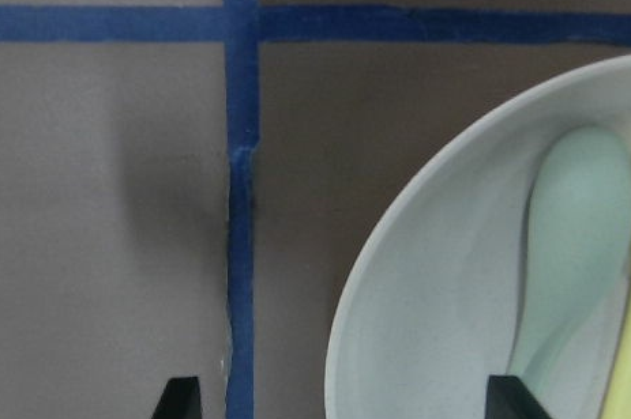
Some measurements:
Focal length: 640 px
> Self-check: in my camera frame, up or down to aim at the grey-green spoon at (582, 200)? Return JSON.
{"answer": "up"}
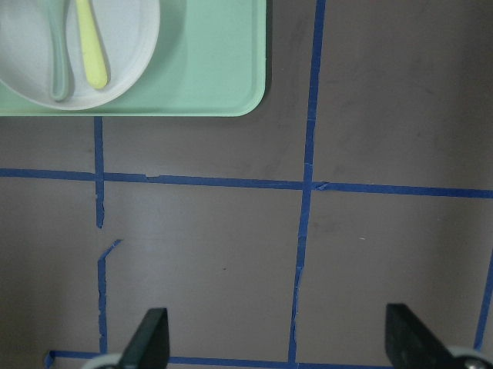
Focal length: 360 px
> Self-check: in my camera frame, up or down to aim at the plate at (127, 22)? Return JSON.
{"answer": "up"}
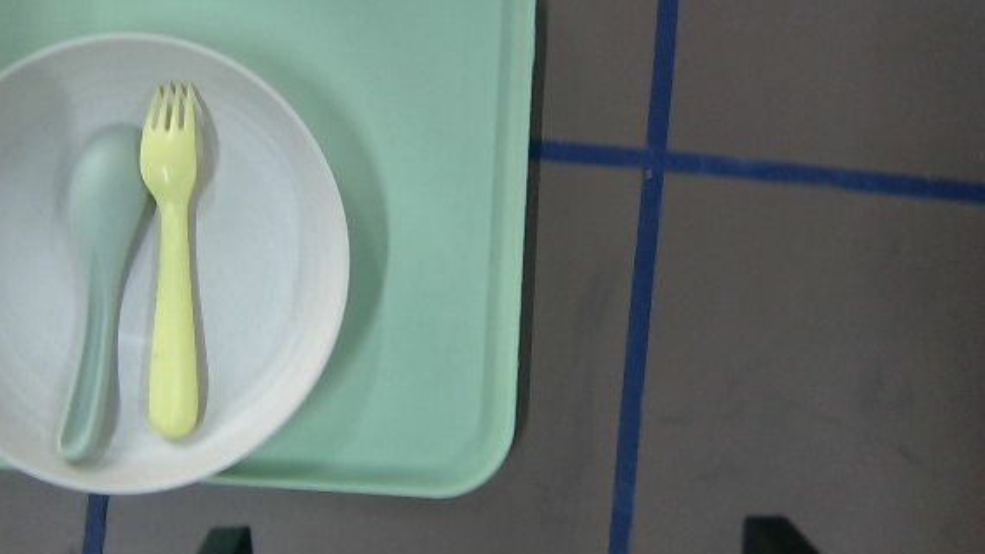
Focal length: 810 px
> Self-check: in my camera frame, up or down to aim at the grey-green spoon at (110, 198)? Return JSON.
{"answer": "up"}
